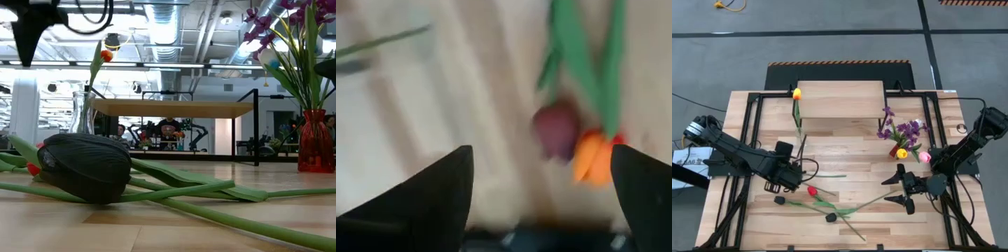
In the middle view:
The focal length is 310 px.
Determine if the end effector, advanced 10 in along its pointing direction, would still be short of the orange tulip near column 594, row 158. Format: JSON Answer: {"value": false}
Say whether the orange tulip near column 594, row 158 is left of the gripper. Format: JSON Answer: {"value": false}
